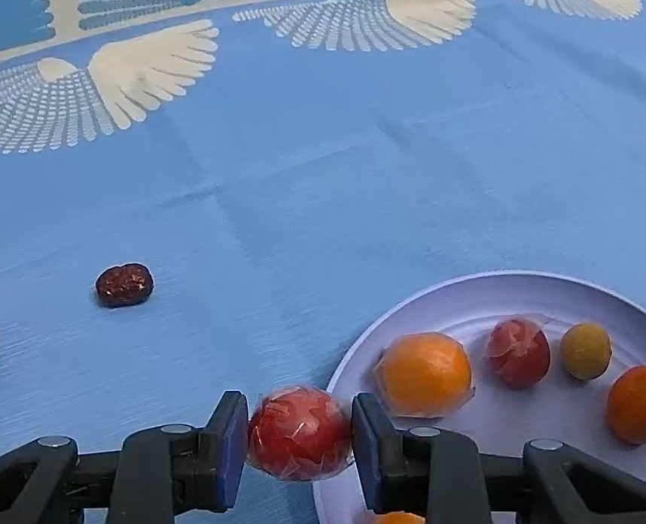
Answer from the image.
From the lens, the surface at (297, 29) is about 19.8 in away.
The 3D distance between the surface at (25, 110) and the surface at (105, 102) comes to 3.0 in.
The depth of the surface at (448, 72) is 18.1 in.
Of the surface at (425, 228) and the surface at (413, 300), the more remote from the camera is the surface at (425, 228).
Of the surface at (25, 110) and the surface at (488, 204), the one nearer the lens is the surface at (488, 204).
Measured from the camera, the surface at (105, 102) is 17.0 in away.
